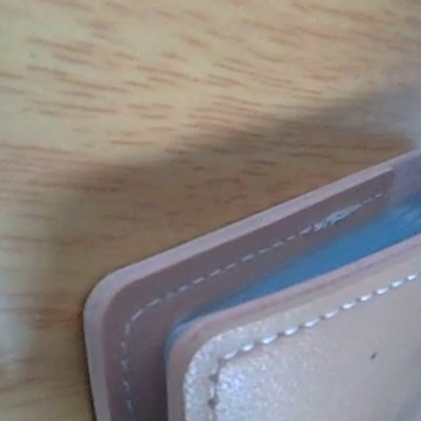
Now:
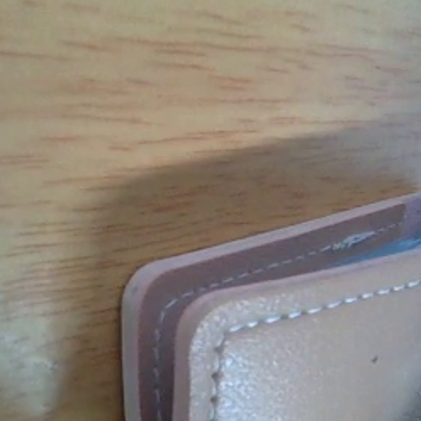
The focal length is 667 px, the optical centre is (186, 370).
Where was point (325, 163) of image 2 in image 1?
out of view
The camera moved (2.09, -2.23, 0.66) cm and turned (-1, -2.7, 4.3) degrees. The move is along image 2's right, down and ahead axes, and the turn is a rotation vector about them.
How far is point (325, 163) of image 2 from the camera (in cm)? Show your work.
In image 1: out of view, so can't triangulate
Depth by eye ≈ 9.6 cm
